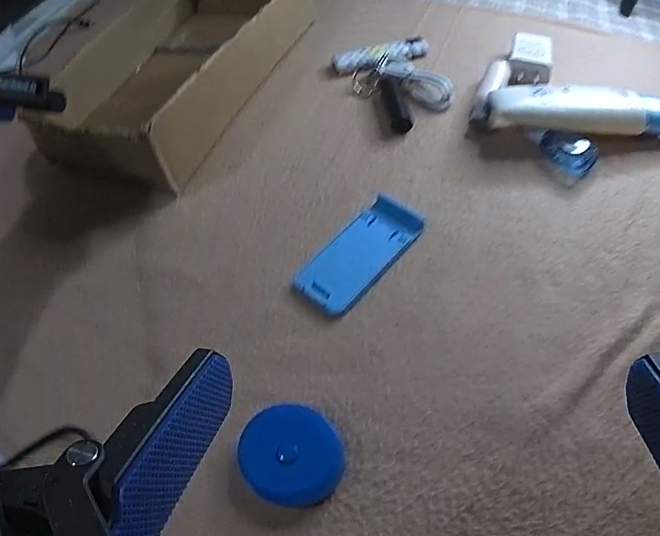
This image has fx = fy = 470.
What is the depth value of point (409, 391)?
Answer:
Around 225 mm
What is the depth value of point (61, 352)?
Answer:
Around 268 mm
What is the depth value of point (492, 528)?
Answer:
Around 182 mm
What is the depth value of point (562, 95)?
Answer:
Around 275 mm
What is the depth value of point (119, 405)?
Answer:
Around 243 mm
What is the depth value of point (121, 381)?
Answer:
Around 251 mm
